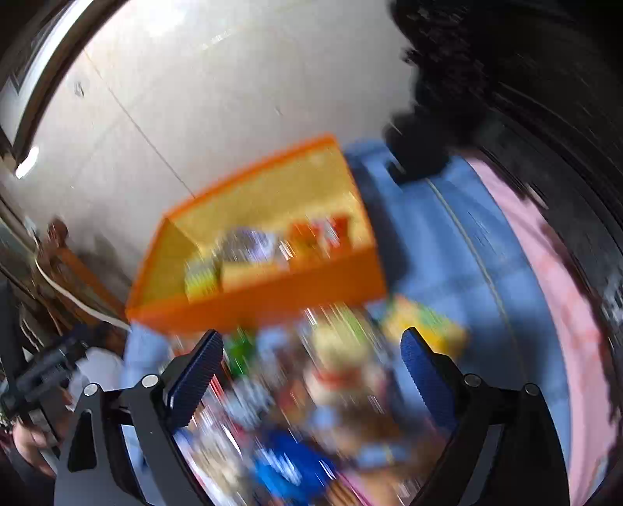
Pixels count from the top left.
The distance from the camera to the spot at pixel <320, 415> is 20.3 cm.
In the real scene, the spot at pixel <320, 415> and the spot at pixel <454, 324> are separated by 15.9 cm, point to point.
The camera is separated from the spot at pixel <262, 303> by 24.1 cm.
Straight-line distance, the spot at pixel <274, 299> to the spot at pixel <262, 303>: 1.6 cm.
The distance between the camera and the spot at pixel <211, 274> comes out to 38.5 cm.
